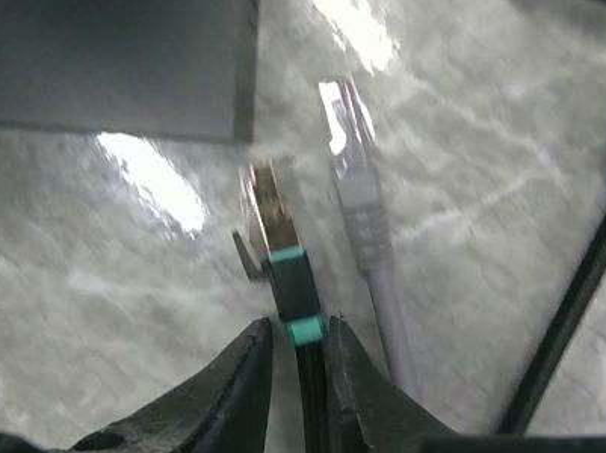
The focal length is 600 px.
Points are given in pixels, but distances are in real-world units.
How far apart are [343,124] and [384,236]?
0.094ft

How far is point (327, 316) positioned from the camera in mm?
150

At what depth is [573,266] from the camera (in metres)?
0.145

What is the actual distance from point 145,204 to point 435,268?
0.074 m

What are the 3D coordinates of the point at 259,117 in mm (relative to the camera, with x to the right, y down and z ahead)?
(-10, -26, 144)

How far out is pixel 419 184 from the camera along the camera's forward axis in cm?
14.5

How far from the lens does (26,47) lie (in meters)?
0.121

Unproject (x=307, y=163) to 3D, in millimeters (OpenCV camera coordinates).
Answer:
(1, -15, 145)

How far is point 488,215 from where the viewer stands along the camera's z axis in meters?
0.145

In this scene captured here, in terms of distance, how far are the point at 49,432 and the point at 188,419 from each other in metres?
0.095

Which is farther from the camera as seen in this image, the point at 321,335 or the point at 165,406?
the point at 321,335

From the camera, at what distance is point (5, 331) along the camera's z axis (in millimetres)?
155

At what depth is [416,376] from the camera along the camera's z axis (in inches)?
5.88

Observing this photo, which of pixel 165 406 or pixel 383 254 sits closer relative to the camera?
pixel 165 406

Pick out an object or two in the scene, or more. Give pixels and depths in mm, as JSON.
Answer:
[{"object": "loose grey plug", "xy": [352, 174], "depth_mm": 144}, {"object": "dark switch", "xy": [35, 8], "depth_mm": 120}, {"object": "black plug", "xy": [274, 227], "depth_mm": 143}]

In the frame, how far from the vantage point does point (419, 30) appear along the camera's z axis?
14.0cm

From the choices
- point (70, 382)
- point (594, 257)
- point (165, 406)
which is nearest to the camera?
point (165, 406)

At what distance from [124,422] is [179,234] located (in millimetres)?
70
